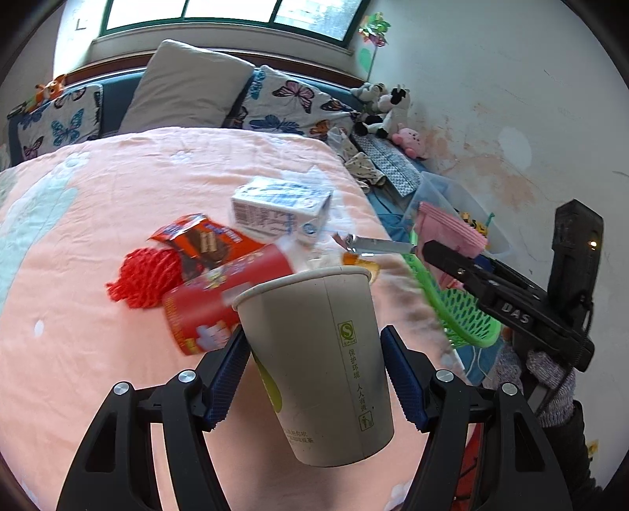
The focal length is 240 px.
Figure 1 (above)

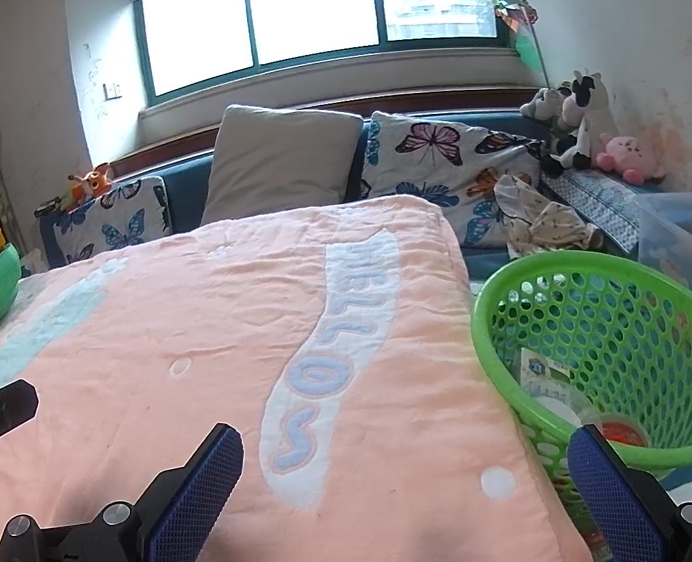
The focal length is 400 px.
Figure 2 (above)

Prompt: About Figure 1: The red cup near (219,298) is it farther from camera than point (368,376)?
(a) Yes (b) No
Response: (a)

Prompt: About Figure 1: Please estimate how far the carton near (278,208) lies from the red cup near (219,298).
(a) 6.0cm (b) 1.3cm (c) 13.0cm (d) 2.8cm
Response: (c)

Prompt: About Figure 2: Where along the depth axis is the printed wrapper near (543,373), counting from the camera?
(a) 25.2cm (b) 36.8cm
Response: (b)

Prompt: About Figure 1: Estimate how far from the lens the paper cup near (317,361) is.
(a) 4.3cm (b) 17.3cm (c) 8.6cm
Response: (c)

